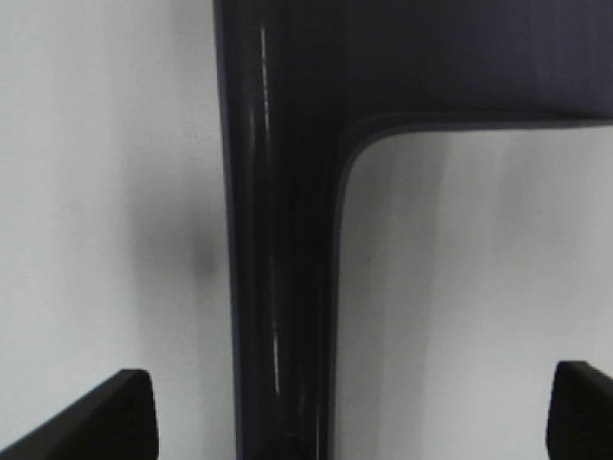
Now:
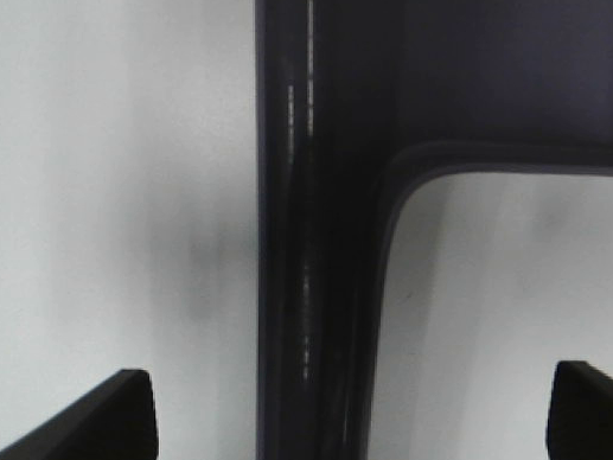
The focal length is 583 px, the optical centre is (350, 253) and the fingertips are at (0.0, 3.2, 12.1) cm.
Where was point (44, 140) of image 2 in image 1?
[43, 139]
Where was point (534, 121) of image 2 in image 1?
[468, 92]
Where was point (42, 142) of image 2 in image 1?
[41, 141]
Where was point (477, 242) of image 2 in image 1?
[426, 207]
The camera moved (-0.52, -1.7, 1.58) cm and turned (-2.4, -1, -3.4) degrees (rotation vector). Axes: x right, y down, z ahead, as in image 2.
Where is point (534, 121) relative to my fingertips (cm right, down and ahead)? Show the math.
In image 1: (468, 92)
Lens distortion: small
Corrected for the turn = (468, 92) rotated by (2.4, 1, 3.4) degrees = (490, 72)
Disparity in y = 72 − 121 = -49 px
Pixels from centre = 72 − 253 = -181 px
Depth = (focal length × move down − pixels from centre × move ahead) ÷ disparity = (583 × (-1.7) − (-181) × 1.58) ÷ (-49) = (-991.1 − (-285.98)) ÷ (-49) = -705.12 ÷ (-49) = 14.4 cm
Right of the camera = (x − centre x) × depth ÷ focal length = (534 − 350) × 14.4 ÷ 583 = 4.5 cm
Down from the camera = (y − centre y) × depth ÷ focal length = (121 − 253) × 14.4 ÷ 583 = -3.3 cm
Offset = (right, down, depth) − fingertips = (4.5, -3.3, 14.4) − (0.0, 3.2, 12.1) = (4.5, -6.5, 2.3) cm
Would the fingertips close on that exact spot? no
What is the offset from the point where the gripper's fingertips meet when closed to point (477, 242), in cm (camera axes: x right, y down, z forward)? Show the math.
In image 1: (426, 207)
Lens distortion: small
Corrected for the turn = (426, 207) rotated by (2.4, 1, 3.4) degrees = (440, 187)
Disparity in y = 187 − 242 = -55 px
Pixels from centre = 187 − 253 = -66 px
Depth = (focal length × move down − pixels from centre × move ahead) ÷ disparity = (583 × (-1.7) − (-66) × 1.58) ÷ (-55) = (-991.1 − (-104.28)) ÷ (-55) = -886.82 ÷ (-55) = 16.1 cm
Right of the camera = (x − centre x) × depth ÷ focal length = (477 − 350) × 16.1 ÷ 583 = 3.5 cm
Down from the camera = (y − centre y) × depth ÷ focal length = (242 − 253) × 16.1 ÷ 583 = -0.3 cm
Offset = (right, down, depth) − fingertips = (3.5, -0.3, 16.1) − (0.0, 3.2, 12.1) = (3.5, -3.5, 4.0) cm
Would the fingertips close on that exact spot? no
